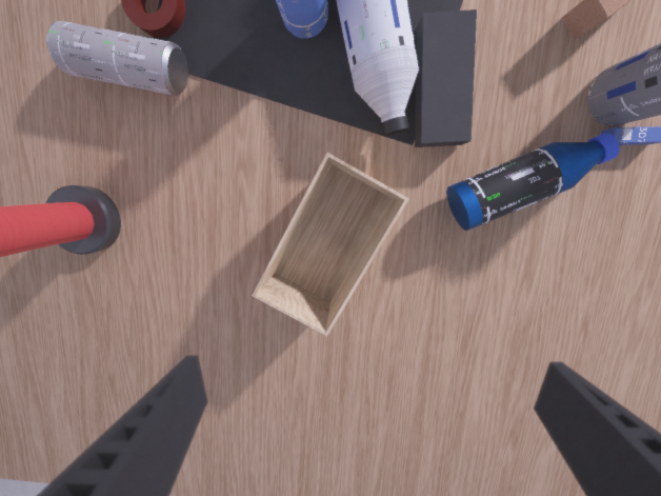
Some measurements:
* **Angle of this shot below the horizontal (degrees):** 79°
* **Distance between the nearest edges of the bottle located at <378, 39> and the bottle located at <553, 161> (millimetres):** 81 mm
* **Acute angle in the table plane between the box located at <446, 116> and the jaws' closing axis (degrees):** 87°
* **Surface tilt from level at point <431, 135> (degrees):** 0°
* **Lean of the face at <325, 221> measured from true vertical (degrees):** 90°
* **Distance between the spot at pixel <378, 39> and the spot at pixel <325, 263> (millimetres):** 255 mm
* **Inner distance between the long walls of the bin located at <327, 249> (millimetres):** 85 mm
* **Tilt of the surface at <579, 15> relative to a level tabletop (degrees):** 90°
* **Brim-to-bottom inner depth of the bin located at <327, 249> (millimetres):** 93 mm
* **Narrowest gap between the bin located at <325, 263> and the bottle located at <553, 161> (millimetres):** 60 mm
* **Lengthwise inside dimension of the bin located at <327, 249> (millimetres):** 161 mm
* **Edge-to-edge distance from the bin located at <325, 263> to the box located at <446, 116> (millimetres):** 63 mm
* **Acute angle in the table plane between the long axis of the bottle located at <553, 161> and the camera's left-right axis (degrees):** 24°
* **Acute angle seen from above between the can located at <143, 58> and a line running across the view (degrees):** 11°
